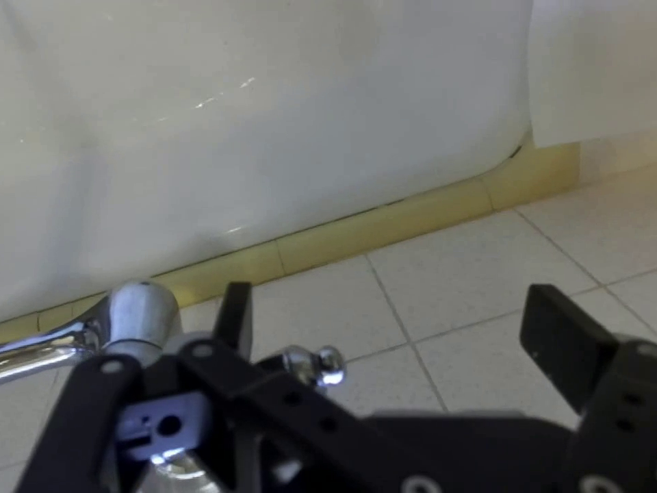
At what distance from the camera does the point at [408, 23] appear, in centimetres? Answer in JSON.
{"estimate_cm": 42.5}
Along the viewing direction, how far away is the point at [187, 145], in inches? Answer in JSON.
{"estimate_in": 16.8}
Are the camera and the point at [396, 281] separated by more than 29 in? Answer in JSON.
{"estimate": false}
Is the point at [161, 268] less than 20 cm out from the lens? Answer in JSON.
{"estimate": false}
